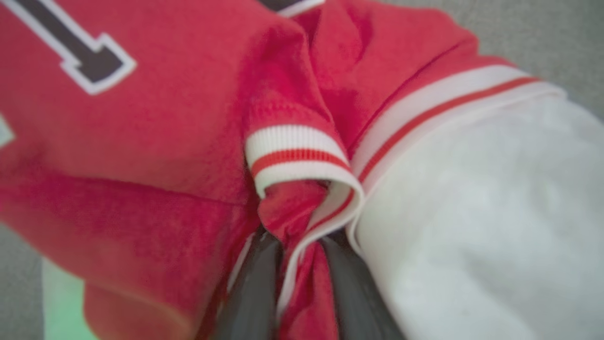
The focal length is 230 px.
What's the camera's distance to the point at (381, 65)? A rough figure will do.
About 9 centimetres
